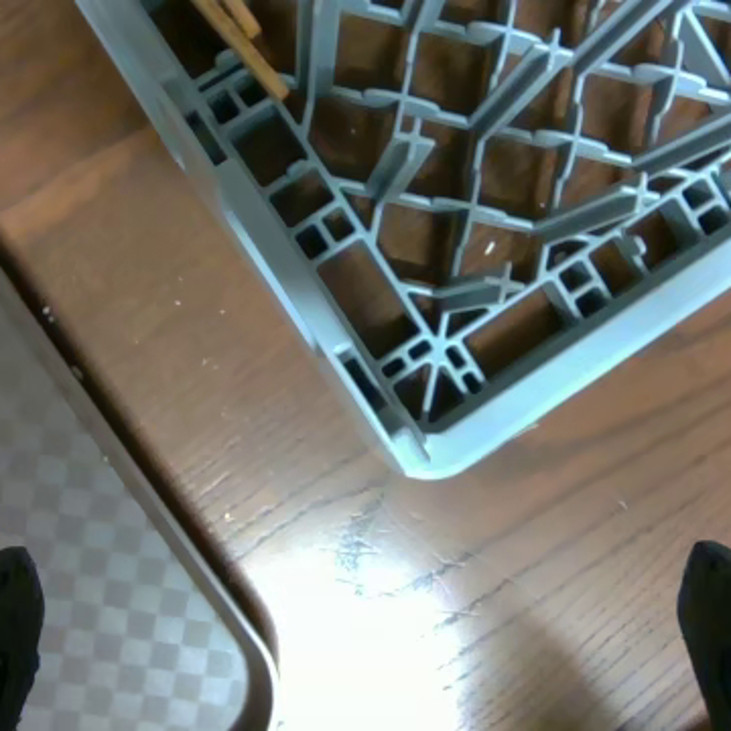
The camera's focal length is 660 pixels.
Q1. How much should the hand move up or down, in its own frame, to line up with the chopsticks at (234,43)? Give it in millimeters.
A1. up: 79 mm

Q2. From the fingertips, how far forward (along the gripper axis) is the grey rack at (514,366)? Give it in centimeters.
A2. 19.3 cm

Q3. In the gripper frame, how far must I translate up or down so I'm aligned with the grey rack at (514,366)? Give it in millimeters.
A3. down: 51 mm

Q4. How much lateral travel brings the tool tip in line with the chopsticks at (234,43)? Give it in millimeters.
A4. left: 46 mm

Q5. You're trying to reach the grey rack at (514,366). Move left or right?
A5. right

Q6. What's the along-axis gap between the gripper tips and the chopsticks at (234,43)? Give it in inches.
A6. 8.7 in

